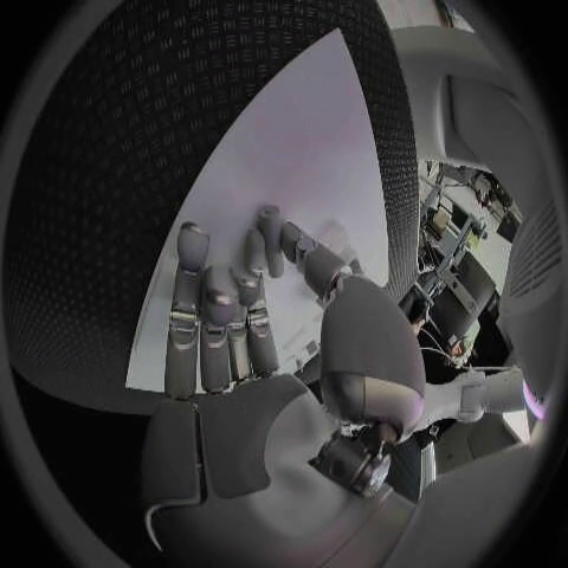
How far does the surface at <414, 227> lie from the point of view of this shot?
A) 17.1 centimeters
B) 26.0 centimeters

B) 26.0 centimeters

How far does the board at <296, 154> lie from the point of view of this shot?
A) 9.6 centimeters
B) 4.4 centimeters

A) 9.6 centimeters

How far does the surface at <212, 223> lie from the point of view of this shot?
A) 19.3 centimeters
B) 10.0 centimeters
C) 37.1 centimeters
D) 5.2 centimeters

B) 10.0 centimeters

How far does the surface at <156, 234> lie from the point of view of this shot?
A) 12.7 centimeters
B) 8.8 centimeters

B) 8.8 centimeters

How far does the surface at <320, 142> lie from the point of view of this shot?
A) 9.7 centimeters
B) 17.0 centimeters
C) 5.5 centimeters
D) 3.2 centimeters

A) 9.7 centimeters

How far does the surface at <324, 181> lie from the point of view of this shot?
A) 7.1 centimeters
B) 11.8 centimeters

B) 11.8 centimeters

